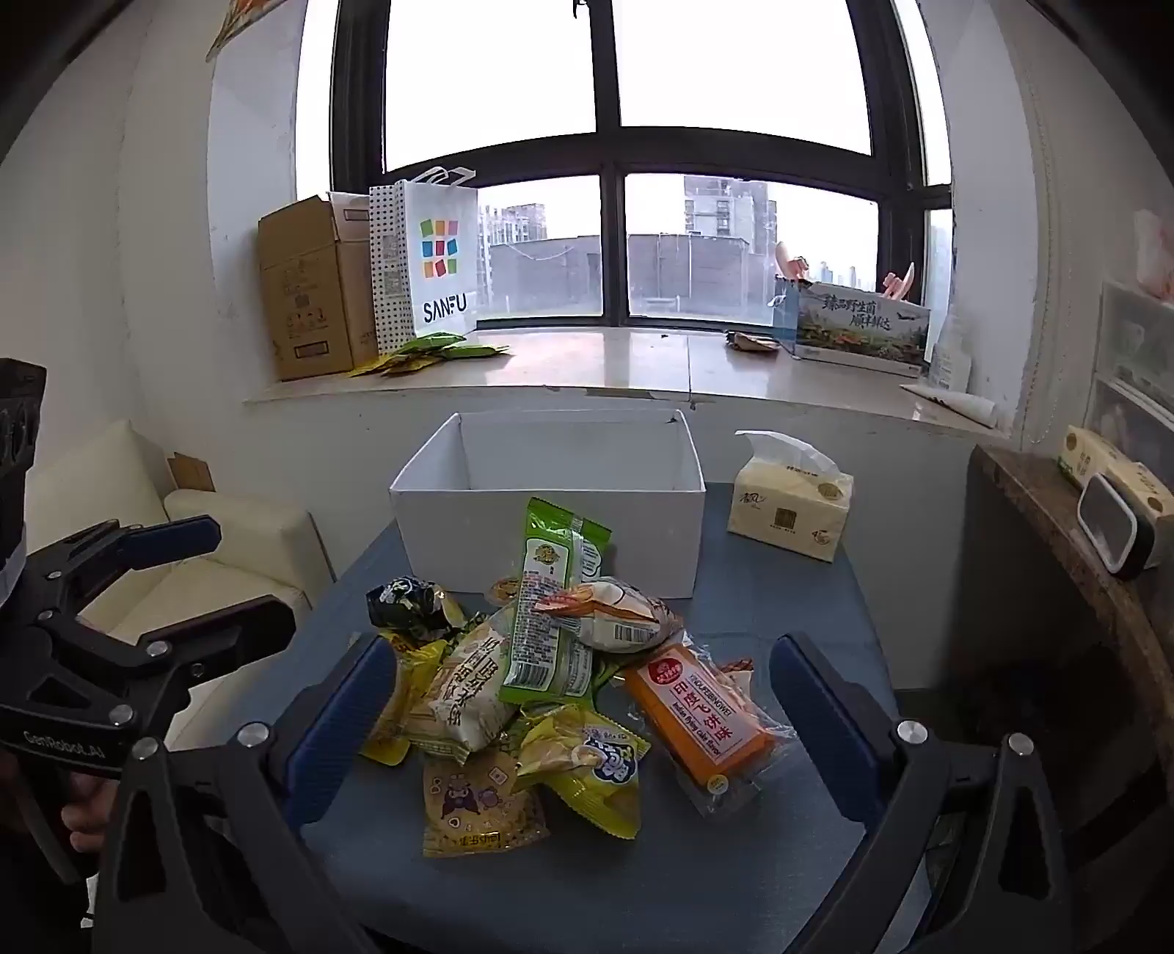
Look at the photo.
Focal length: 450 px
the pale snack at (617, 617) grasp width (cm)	4.6
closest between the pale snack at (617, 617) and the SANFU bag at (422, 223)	pale snack
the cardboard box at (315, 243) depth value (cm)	67.9
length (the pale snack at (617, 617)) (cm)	7.2
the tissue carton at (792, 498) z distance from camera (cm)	44.9
